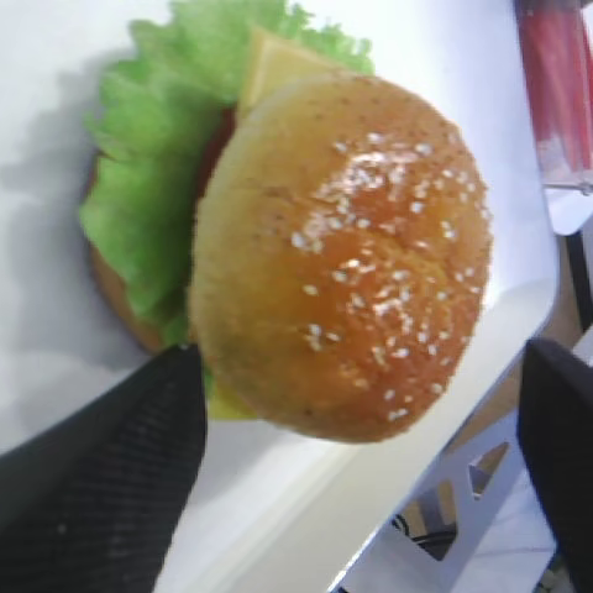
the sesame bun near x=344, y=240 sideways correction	0.003 m left.
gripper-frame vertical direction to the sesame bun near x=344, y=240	Up.
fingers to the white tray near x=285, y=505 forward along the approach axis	0.066 m.
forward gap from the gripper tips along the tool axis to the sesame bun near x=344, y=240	0.006 m.
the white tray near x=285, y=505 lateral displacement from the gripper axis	0.025 m left.
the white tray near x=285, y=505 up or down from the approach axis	Down.
